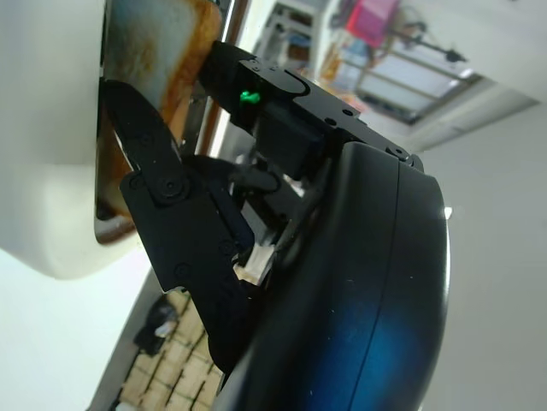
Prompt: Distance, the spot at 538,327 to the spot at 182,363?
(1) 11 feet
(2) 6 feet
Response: (1) 11 feet

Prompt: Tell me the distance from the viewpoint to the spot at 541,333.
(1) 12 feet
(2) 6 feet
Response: (2) 6 feet

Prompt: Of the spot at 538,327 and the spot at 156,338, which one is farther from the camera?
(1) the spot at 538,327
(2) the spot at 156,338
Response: (2) the spot at 156,338

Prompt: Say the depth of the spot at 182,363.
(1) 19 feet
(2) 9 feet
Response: (2) 9 feet

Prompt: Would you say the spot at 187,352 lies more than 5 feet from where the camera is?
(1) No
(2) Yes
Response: (2) Yes

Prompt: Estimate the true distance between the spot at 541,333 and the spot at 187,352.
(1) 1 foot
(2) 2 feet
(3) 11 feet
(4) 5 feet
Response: (3) 11 feet

